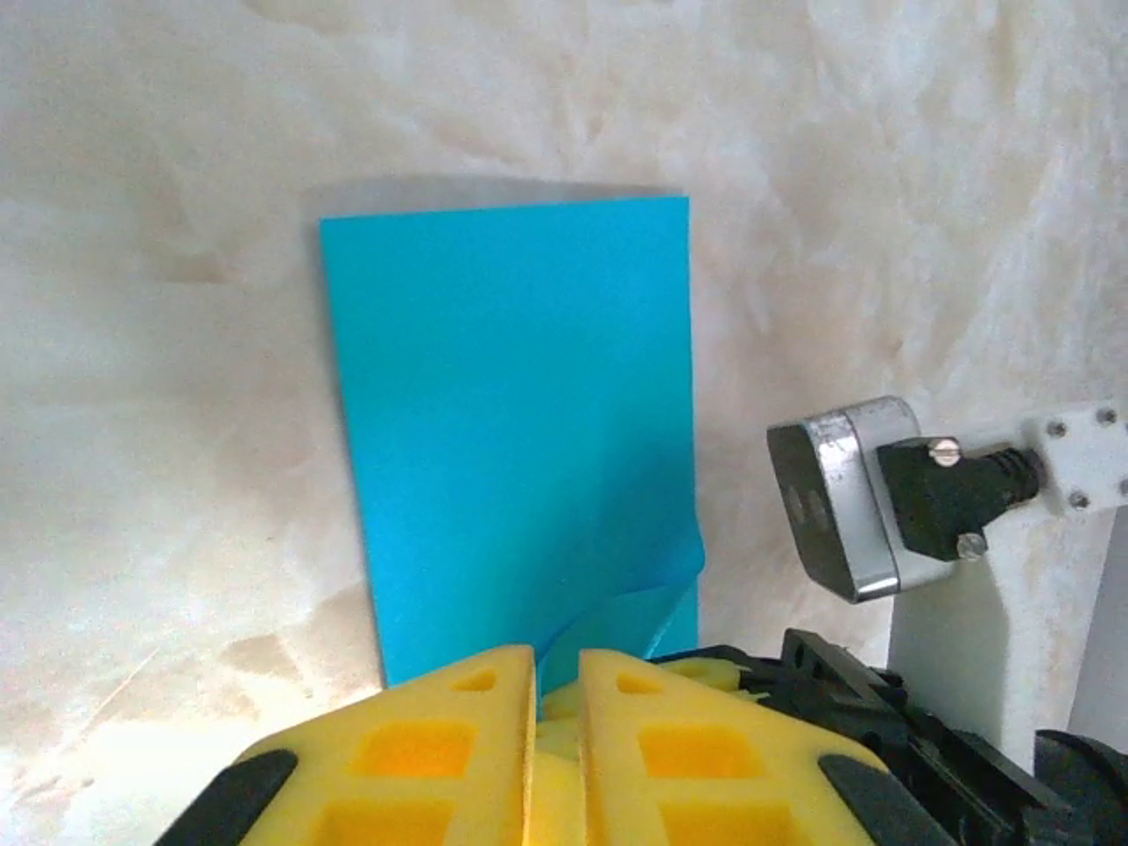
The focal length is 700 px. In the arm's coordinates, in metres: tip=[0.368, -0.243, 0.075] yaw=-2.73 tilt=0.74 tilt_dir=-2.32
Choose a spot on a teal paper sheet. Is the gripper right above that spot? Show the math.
Teal paper sheet: pixel (515, 339)
Where the gripper would land: (366, 558)
Offset right in the image ≈ 0.036 m
Offset up in the image ≈ 0.042 m
Image right, in the arm's axes = (cos(yaw), sin(yaw)) = (cos(-2.73), sin(-2.73)) = (-0.916, -0.400)
Image up, in the arm's axes = (-sin(yaw), cos(yaw)) = (0.400, -0.916)
Move = offset right × image right + offset up × image up = 0.036 × (-0.916, -0.400) + 0.042 × (0.400, -0.916) = (-0.016, -0.053) m
New position = tip + move = (0.368, -0.243) + (-0.016, -0.053) = (0.352, -0.296) m
Length of the move = √((-0.016)² + (-0.053)²) = 0.055 m
Lined up (within 0.02 m)? 0.055 ≥ 0.02, so no
